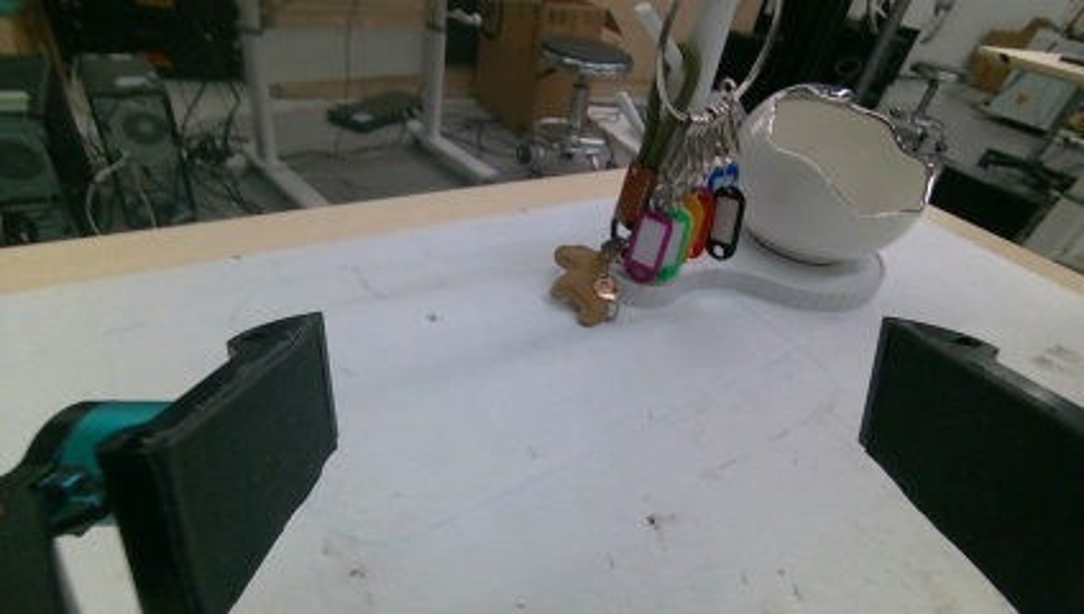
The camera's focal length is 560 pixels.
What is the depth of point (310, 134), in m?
2.019
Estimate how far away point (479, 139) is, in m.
2.230
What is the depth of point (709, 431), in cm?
26.8
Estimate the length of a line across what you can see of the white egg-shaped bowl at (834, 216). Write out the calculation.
Real span: about 12.6 cm
Edge pixels: (836, 88), (836, 262)
Span in pixels = 262 - 88 = 174 px
